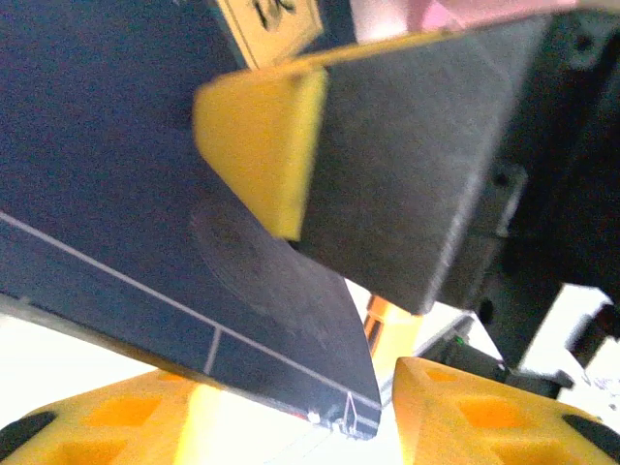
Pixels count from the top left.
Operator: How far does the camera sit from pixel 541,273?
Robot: Estimated at 7.9 cm.
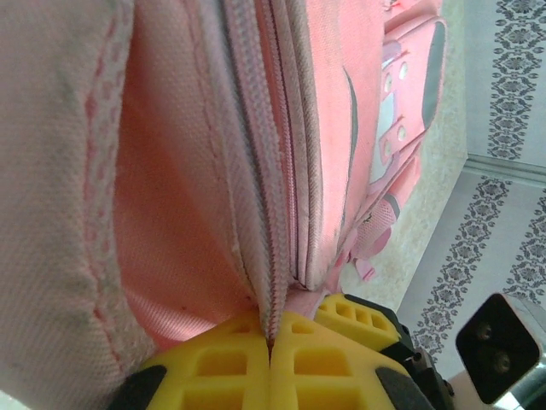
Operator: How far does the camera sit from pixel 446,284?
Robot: Estimated at 82.0 cm.
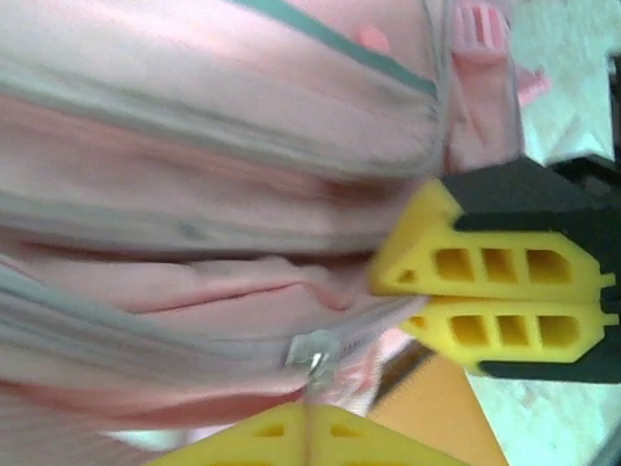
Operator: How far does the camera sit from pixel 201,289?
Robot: Estimated at 15.5 cm.
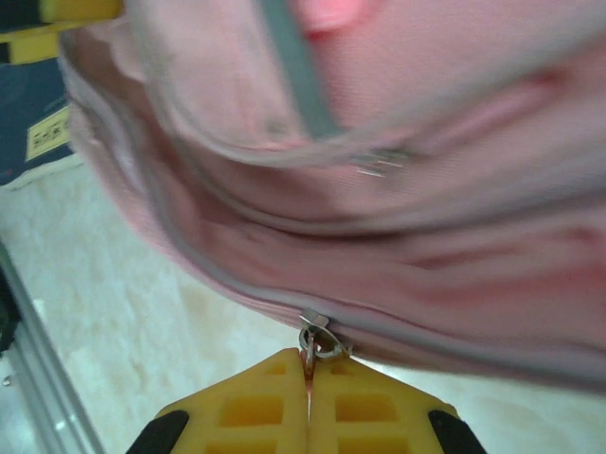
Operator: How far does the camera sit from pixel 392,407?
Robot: Estimated at 6.6 cm.
